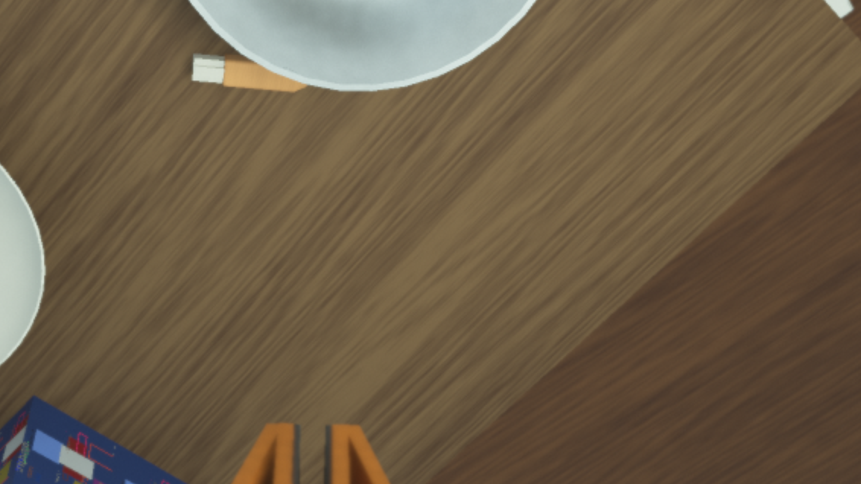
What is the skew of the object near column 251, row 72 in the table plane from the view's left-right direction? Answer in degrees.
11

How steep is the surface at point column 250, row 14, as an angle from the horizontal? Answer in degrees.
57

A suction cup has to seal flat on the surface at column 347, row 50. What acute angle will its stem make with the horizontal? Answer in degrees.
33

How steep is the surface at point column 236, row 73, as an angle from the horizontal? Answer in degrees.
0

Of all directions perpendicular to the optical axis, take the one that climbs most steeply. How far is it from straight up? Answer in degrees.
57

